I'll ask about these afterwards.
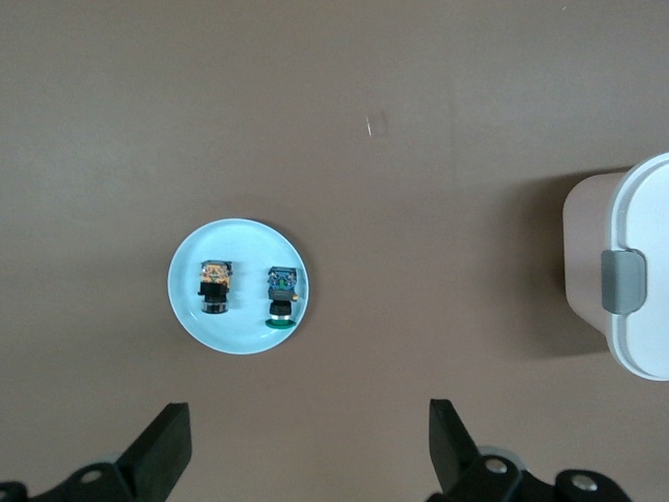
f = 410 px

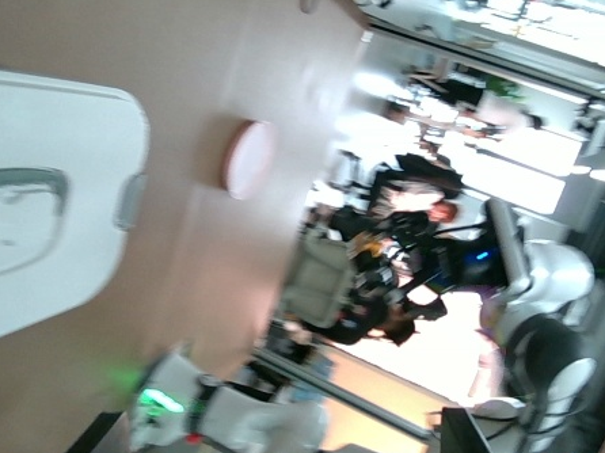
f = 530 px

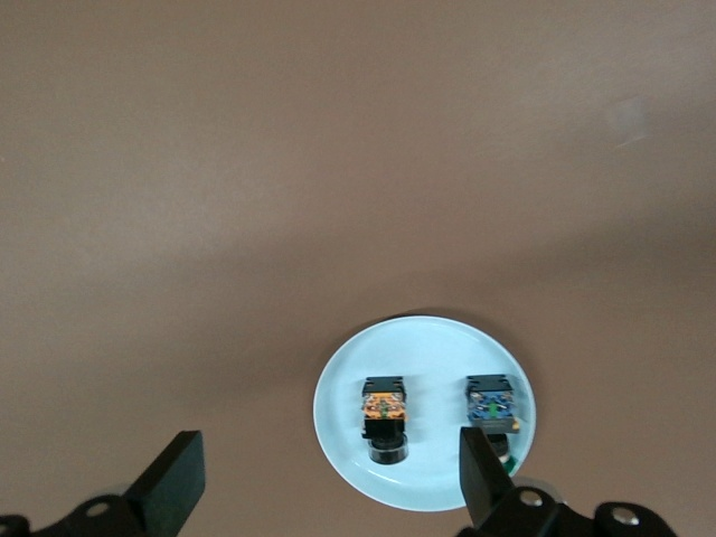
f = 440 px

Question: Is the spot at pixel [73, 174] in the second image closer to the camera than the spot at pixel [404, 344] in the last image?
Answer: No

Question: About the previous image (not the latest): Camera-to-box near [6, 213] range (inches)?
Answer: ~17.2 inches

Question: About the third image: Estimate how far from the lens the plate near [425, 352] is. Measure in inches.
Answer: ~14.2 inches

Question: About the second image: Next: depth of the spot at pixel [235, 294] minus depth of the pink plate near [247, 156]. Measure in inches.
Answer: ~12.7 inches

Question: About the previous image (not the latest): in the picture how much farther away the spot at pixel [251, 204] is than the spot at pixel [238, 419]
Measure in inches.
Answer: ~7.7 inches

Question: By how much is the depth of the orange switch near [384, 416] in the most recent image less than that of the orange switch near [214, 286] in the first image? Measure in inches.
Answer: 6.5 inches

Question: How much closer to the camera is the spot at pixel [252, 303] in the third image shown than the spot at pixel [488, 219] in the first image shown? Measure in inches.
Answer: 6.3 inches

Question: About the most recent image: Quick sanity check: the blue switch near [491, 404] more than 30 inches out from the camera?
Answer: No

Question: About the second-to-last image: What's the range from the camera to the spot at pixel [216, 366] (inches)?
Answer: ~62.1 inches

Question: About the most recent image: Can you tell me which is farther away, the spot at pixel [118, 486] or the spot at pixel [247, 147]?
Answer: The spot at pixel [118, 486]

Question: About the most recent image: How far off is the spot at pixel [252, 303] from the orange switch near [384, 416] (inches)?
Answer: ~5.7 inches

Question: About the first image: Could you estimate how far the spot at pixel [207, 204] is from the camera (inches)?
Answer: ~20.7 inches

